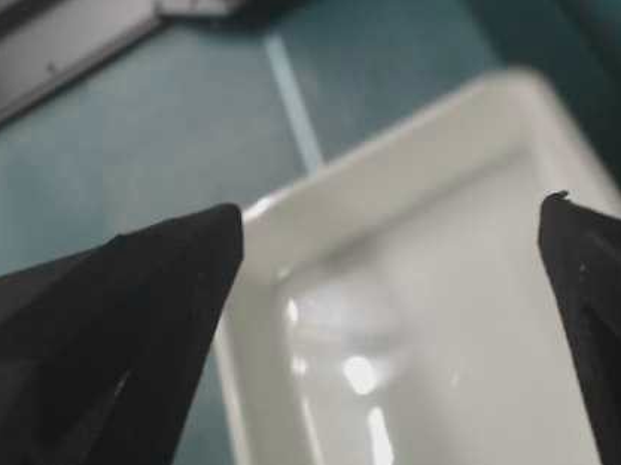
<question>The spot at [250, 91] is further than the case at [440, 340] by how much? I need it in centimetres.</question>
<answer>18.0 cm.</answer>
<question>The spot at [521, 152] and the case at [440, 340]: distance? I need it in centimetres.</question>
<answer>11.8 cm.</answer>
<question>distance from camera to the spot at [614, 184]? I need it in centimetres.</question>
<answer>49.7 cm.</answer>
